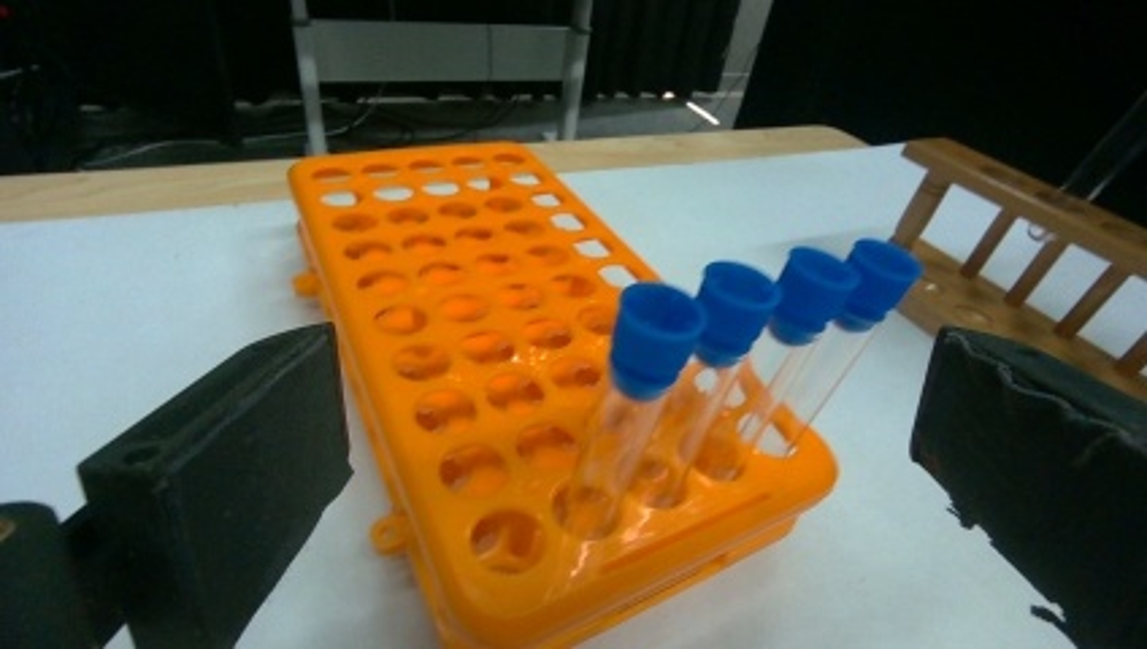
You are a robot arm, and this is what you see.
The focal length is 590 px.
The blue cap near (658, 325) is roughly 14mm across.
